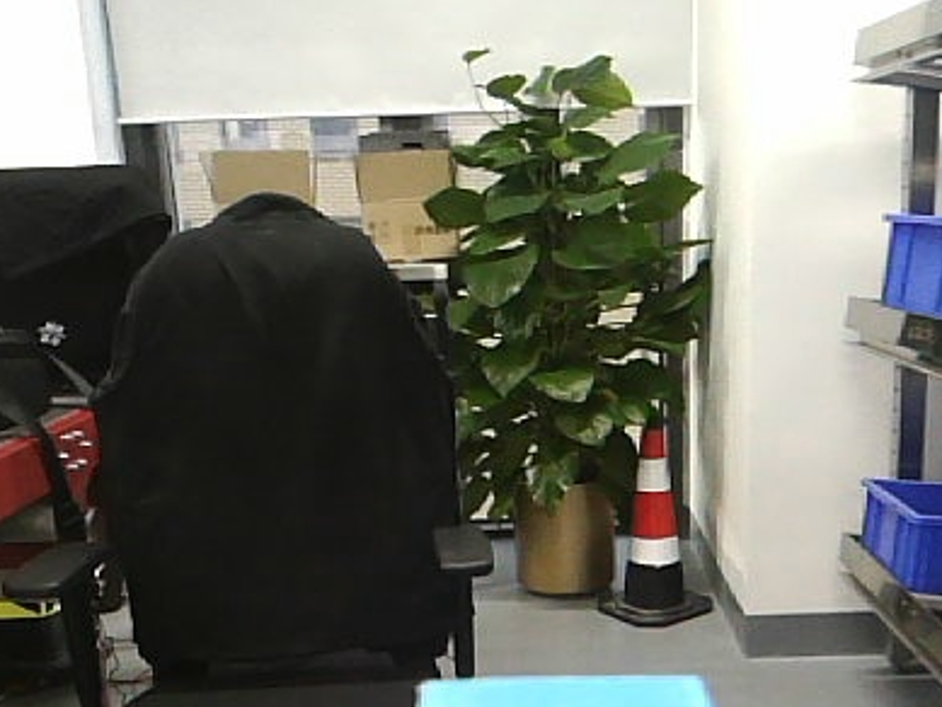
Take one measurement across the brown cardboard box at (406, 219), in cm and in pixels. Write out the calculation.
Real span ≈ 26.6 cm
Edge pixels: (404, 150), (408, 259)
Span in the image = √((408 − 404)² + (259 − 150)²) = 109 px
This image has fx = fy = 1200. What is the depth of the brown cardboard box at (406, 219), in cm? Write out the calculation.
Distance from the camera = focal length × real span / span in the image = 1200 × 26.6 / 109 = 292.8 cm
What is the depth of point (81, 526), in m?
2.01
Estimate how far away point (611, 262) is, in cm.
287.4
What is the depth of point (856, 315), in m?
2.46
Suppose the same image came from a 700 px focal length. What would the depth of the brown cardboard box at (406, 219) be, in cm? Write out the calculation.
Distance from the camera = focal length × real span / span in the image = 700 × 26.6 / 109 = 170.8 cm
